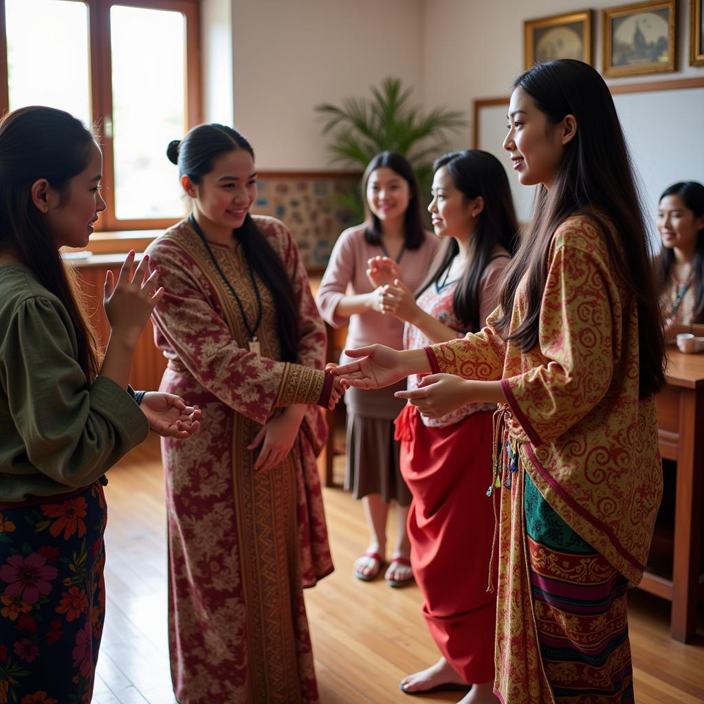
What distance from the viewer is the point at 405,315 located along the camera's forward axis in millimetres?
2443

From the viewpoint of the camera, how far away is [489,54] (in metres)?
5.35

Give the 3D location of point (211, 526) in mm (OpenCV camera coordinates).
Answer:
(-377, 469, 2281)

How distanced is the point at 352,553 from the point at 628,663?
6.33 ft

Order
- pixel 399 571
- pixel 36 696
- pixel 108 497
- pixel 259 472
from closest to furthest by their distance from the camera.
pixel 36 696 < pixel 259 472 < pixel 399 571 < pixel 108 497

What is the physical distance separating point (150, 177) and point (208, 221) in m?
3.24

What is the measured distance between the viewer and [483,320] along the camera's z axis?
8.04 ft

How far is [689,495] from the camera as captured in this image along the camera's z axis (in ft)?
9.09

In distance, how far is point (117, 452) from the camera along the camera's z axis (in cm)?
153

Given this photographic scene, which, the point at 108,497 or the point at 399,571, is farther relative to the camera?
the point at 108,497

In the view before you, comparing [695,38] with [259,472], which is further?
[695,38]

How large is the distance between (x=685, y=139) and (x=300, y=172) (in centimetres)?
231

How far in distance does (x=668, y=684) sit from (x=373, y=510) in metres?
1.32

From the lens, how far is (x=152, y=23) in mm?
5156

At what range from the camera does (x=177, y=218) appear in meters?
5.50

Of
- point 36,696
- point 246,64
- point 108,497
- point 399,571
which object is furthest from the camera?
point 246,64

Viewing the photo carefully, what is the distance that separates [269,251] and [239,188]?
0.21 metres

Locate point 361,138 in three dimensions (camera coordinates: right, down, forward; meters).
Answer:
(0.06, -1.41, 5.62)

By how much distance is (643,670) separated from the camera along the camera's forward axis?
8.62ft

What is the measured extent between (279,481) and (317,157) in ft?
11.7

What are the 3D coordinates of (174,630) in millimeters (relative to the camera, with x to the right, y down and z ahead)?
(-501, 785, 2400)

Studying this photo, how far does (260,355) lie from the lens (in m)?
2.30

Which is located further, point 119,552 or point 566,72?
point 119,552
